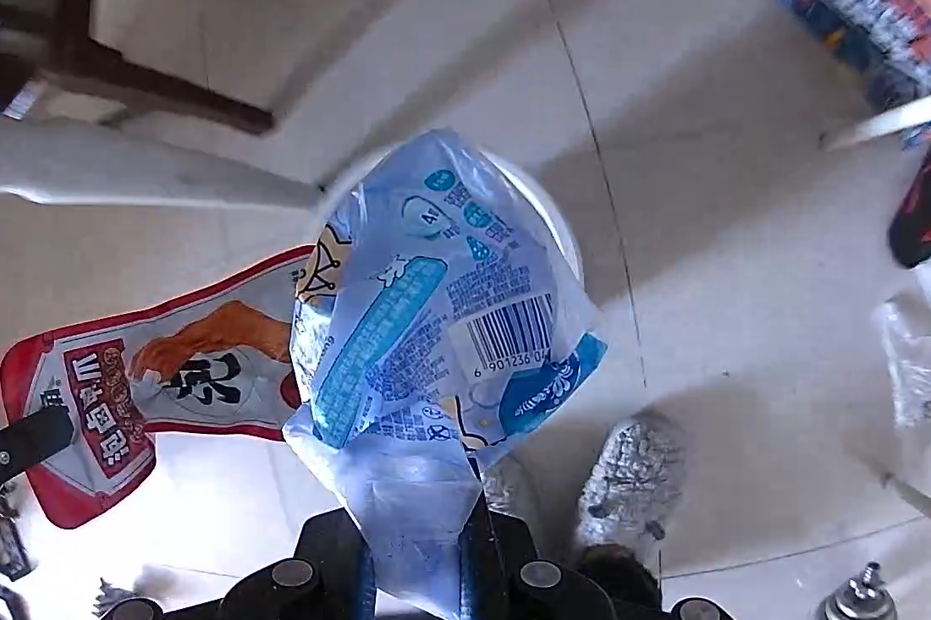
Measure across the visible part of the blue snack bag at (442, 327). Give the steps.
True size: about 7.6 cm
Endpoints: (343, 503), (519, 193)
Size in the image = sqrt((519 - 343)^2 + (503 - 193)^2) = 356 px
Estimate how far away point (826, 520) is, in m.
0.54
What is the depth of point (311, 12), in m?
0.74
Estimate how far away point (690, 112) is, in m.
0.56
